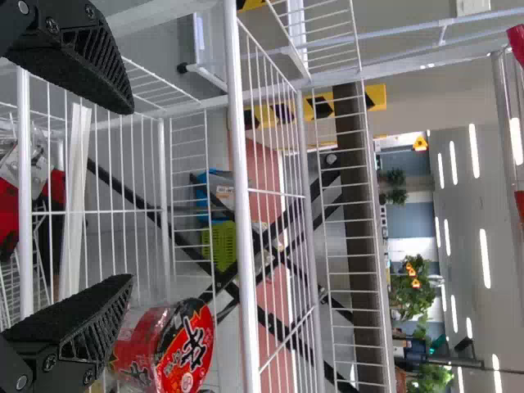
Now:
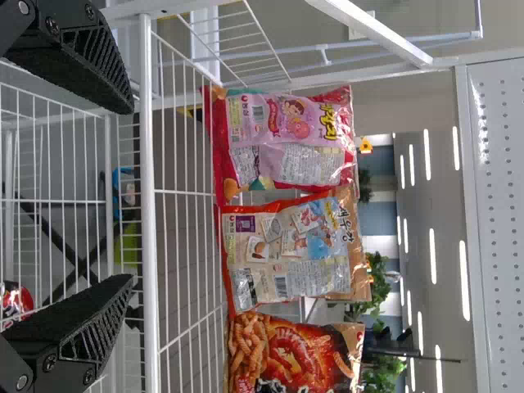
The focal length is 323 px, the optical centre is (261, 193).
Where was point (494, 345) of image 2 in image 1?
out of view
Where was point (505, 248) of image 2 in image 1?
out of view
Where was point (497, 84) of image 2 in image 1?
out of view
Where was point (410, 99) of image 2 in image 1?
[451, 92]
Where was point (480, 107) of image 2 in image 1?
out of view
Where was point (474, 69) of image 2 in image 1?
out of view
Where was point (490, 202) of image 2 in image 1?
out of view
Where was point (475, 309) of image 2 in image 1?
out of view
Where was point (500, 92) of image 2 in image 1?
out of view
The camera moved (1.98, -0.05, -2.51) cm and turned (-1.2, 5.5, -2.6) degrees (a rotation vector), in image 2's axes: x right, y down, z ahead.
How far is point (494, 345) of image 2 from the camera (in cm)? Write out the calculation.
Same point in image 1: out of view, so can't triangulate
Estimated depth ≈ 43.6 cm
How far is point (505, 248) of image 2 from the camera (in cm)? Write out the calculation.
Same point in image 1: out of view, so can't triangulate
Estimated depth ≈ 43.7 cm
